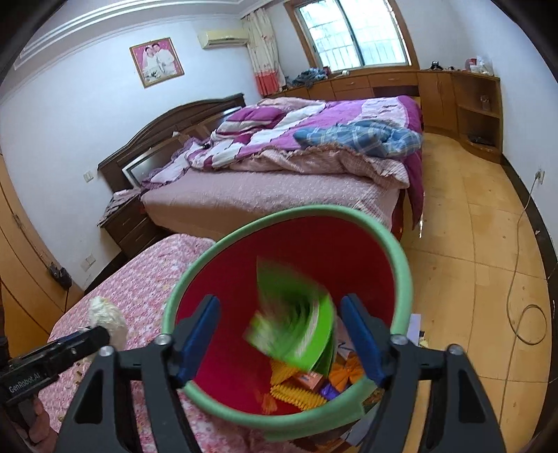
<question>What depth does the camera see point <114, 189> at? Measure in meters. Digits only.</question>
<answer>1.589</answer>
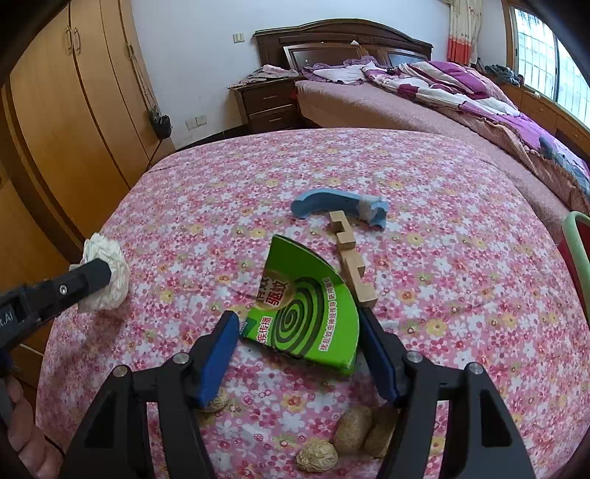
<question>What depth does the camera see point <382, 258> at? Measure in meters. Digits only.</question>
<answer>0.142</answer>
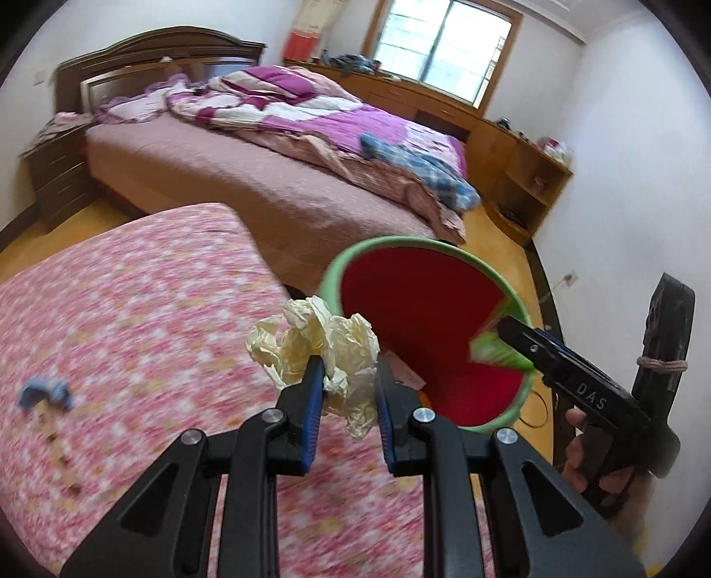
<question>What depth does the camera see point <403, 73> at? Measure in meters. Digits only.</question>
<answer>2.480</answer>
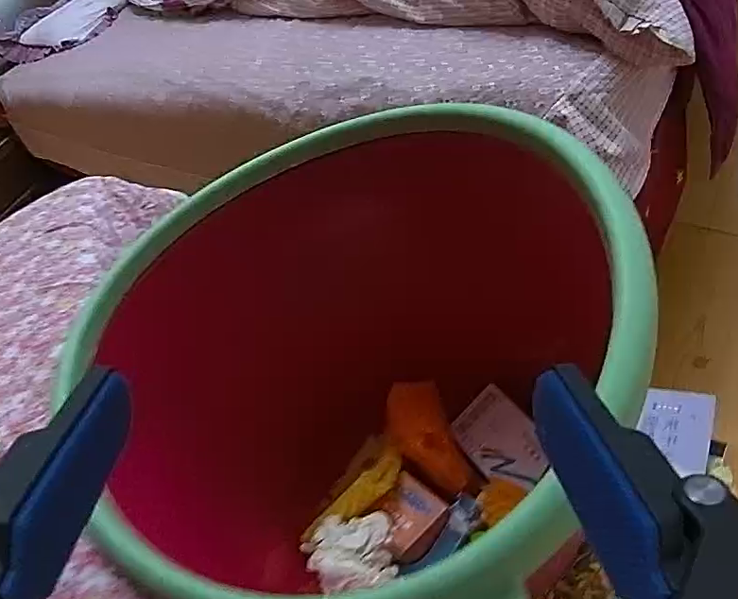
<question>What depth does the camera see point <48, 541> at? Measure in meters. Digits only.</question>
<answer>0.075</answer>
